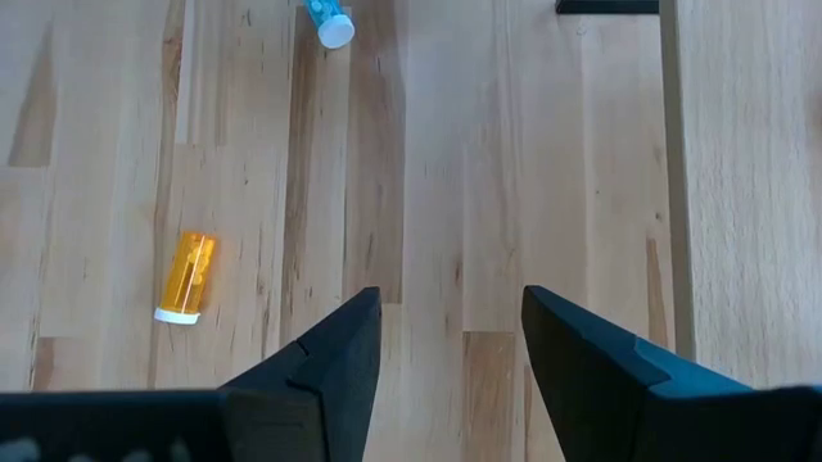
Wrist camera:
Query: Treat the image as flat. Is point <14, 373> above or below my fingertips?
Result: In the image, point <14, 373> is below the fingertips.
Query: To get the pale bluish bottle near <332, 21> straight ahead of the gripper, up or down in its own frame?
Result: It's up in the gripper's frame.
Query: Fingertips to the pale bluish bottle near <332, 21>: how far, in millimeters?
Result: 270 mm away.
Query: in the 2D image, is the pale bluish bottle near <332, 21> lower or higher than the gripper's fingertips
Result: In the 2D image, the pale bluish bottle near <332, 21> appears higher than the gripper's fingertips.
